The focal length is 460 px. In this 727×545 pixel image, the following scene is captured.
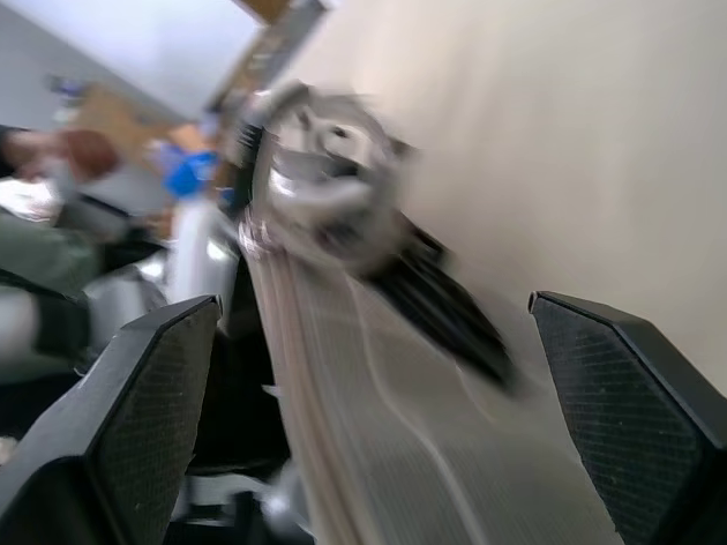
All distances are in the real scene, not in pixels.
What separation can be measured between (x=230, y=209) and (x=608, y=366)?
0.12m

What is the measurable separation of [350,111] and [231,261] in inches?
2.74

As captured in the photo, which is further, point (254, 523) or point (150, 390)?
point (254, 523)

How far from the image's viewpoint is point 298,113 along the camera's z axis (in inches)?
6.47

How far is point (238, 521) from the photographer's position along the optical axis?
55.6 centimetres

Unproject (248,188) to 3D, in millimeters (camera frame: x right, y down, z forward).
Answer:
(-39, -29, 155)

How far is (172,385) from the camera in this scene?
2.95 inches

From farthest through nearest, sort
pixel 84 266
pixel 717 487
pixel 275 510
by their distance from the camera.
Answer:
pixel 84 266, pixel 275 510, pixel 717 487

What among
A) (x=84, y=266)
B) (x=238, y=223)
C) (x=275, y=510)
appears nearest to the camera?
(x=238, y=223)

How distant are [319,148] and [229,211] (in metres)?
0.04

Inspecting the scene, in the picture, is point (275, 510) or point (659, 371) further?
point (275, 510)

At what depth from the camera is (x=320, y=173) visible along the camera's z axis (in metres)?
0.17

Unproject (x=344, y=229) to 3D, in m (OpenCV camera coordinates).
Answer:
(-0.007, -0.015, 0.162)

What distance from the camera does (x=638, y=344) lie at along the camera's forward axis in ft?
0.23

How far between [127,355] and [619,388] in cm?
7.6

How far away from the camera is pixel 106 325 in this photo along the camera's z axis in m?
0.31

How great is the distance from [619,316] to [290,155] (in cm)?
12.2

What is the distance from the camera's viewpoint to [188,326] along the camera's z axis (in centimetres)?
8.4

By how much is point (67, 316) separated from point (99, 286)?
3.8 cm

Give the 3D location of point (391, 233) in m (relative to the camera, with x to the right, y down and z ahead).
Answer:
(0.010, -0.014, 0.170)

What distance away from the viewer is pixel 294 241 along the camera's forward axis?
0.505 feet

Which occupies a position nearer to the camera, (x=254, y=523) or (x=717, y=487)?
(x=717, y=487)

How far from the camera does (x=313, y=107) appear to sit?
166mm
